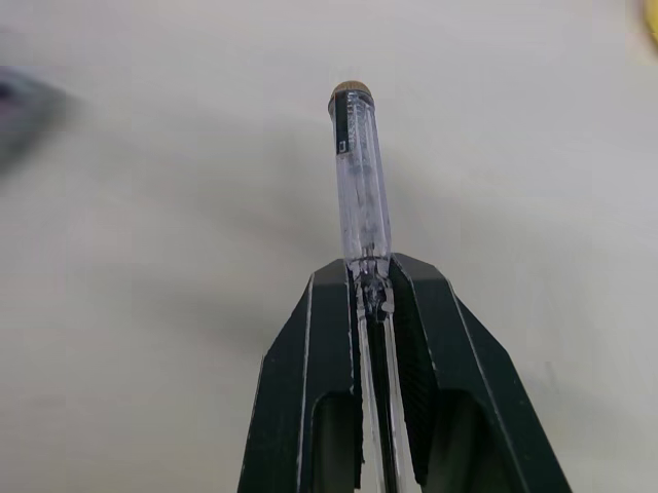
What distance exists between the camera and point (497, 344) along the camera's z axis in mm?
64

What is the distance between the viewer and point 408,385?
0.069 meters

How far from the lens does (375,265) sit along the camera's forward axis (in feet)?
0.292

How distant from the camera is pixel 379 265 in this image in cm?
8.9

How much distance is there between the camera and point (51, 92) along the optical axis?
0.175 meters

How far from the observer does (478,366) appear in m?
0.061

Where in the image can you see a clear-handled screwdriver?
(361, 184)

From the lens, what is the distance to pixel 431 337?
0.064 metres

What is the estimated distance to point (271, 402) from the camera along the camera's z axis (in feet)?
0.194
